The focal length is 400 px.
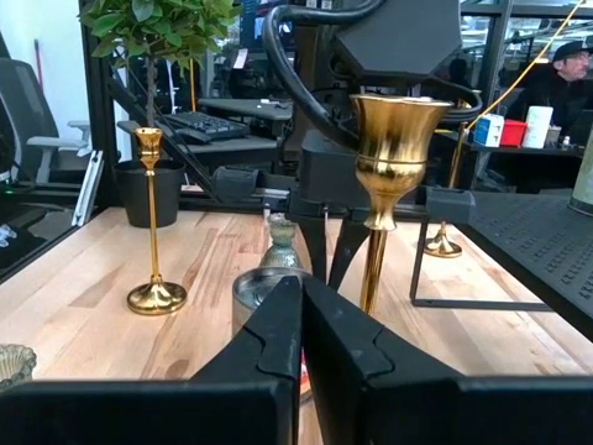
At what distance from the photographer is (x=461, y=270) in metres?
0.590

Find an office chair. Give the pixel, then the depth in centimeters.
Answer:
[21,105], 193.9 centimeters

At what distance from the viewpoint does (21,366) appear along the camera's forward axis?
216mm

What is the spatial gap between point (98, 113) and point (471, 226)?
2.103 feet

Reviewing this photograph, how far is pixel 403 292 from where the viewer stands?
1.703ft

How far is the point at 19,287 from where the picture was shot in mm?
460

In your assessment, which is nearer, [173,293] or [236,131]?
[173,293]

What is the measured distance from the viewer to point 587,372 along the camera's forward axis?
393 mm

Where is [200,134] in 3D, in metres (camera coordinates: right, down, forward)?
(-0.282, -0.259, 1.156)

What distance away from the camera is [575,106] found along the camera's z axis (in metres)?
2.633

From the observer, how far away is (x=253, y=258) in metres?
0.582

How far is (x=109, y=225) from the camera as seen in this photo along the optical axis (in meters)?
0.673

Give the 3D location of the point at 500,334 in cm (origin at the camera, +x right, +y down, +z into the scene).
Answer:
(22.0, 12.1, 44.5)

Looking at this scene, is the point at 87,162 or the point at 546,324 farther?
the point at 87,162

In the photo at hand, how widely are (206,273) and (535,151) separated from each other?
231.2 centimetres

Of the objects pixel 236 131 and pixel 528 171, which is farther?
pixel 528 171

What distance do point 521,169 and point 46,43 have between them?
3325 mm

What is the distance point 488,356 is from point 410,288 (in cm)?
11.7
